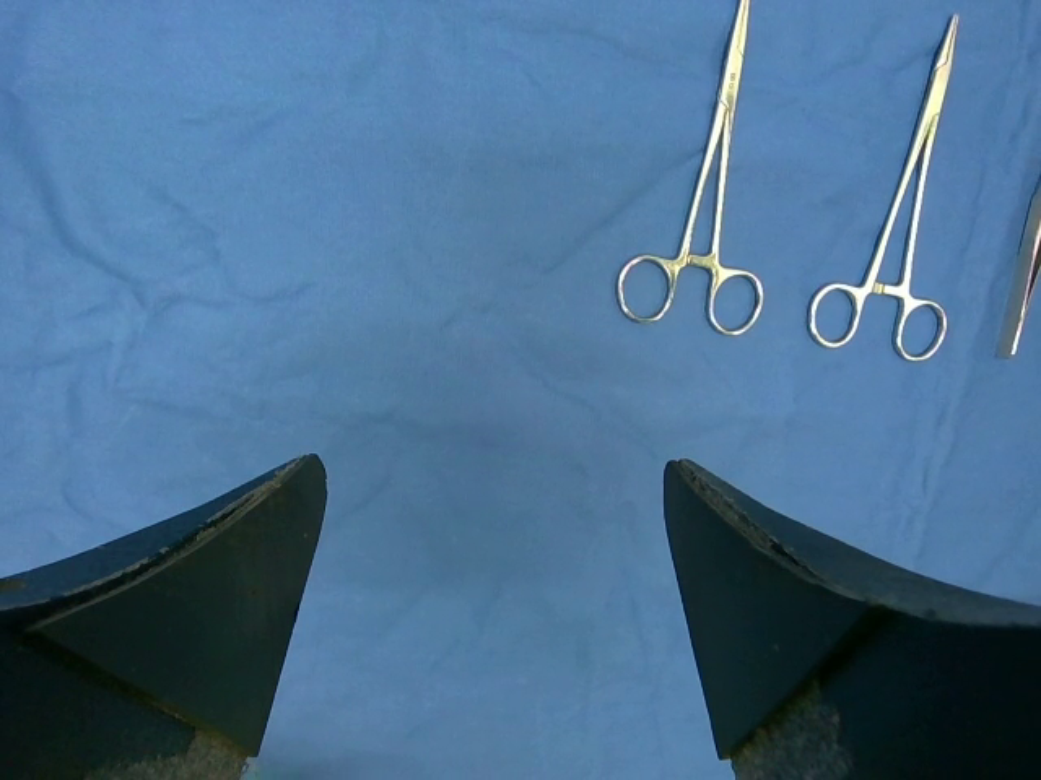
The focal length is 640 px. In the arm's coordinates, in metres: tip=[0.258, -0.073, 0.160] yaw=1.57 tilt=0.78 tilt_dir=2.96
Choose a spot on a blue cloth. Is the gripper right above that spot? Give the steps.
Blue cloth: pixel (331, 228)
Spot straight below the gripper: (457, 398)
Error right in the image ~ -0.053 m
Error up in the image ~ 0.073 m
Image right, in the arm's axes = (cos(yaw), sin(yaw)) = (cos(1.57), sin(1.57)) = (0.001, 1.000)
Image up, in the arm's axes = (-sin(yaw), cos(yaw)) = (-1.000, 0.001)
Move = error right * image right + error up * image up = -0.053 * (0.001, 1.000) + 0.073 * (-1.000, 0.001) = (-0.073, -0.053) m
Target = tip + move = (0.258, -0.073) + (-0.073, -0.053) = (0.185, -0.126) m
Distance to move = sqrt((-0.073)**2 + (-0.053)**2) = 0.090 m
Lined up (within 0.02 m)? 0.090 >= 0.02, so no
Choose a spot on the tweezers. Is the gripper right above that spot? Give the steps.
Tweezers: pixel (1028, 260)
Spot straight below the gripper: (457, 398)
Error right in the image ~ 0.288 m
Error up in the image ~ 0.066 m
Image right, in the arm's axes = (cos(yaw), sin(yaw)) = (cos(1.57), sin(1.57)) = (0.001, 1.000)
Image up, in the arm's axes = (-sin(yaw), cos(yaw)) = (-1.000, 0.001)
Move = error right * image right + error up * image up = 0.288 * (0.001, 1.000) + 0.066 * (-1.000, 0.001) = (-0.066, 0.288) m
Target = tip + move = (0.258, -0.073) + (-0.066, 0.288) = (0.192, 0.215) m
Distance to move = sqrt((-0.066)**2 + 0.288**2) = 0.295 m
Lined up (within 0.02 m)? 0.295 >= 0.02, so no
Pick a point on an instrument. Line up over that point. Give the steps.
Instrument: pixel (721, 130)
Spot straight below the gripper: (457, 398)
Error right in the image ~ 0.120 m
Error up in the image ~ 0.120 m
Image right, in the arm's axes = (cos(yaw), sin(yaw)) = (cos(1.57), sin(1.57)) = (0.001, 1.000)
Image up, in the arm's axes = (-sin(yaw), cos(yaw)) = (-1.000, 0.001)
Move = error right * image right + error up * image up = 0.120 * (0.001, 1.000) + 0.120 * (-1.000, 0.001) = (-0.120, 0.120) m
Target = tip + move = (0.258, -0.073) + (-0.120, 0.120) = (0.138, 0.047) m
Distance to move = sqrt((-0.120)**2 + 0.120**2) = 0.170 m
Lined up already (within 0.02 m)? 0.170 >= 0.02, so no
